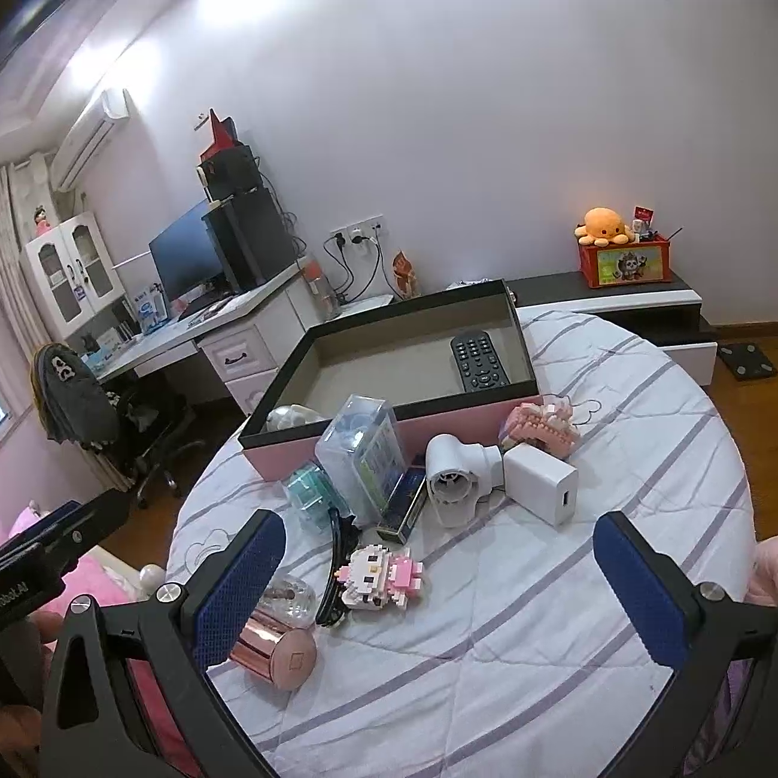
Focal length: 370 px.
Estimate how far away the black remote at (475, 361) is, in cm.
37.0
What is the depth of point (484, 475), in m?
0.245
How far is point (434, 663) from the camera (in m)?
0.172
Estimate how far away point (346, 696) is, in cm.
16.4
